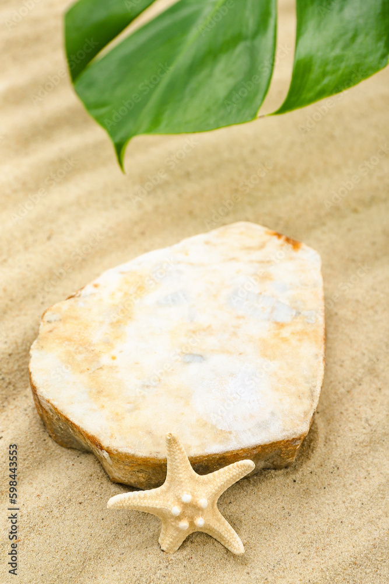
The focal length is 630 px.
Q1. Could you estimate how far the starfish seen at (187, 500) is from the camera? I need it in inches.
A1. 10.4 inches.

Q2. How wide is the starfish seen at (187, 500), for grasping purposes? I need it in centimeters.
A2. 4.9 centimeters.

